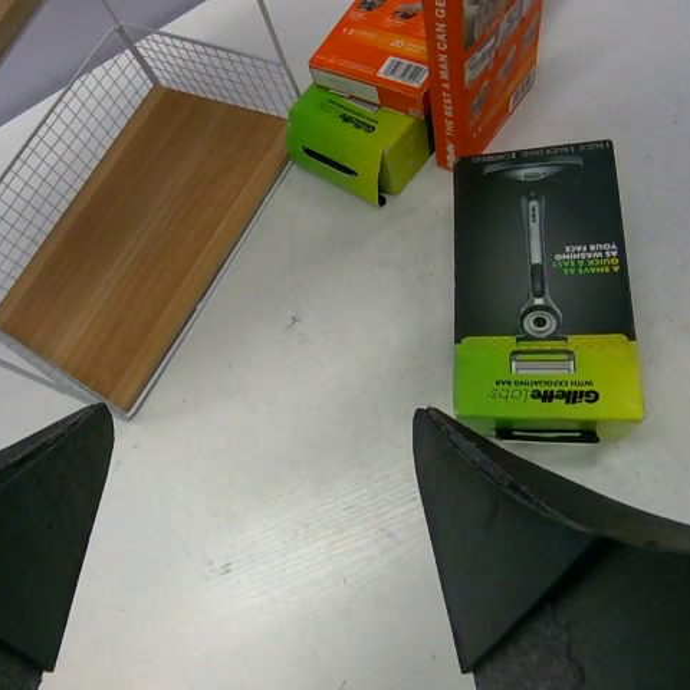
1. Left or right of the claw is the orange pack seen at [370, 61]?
right
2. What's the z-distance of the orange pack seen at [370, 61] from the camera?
about 15.9 in
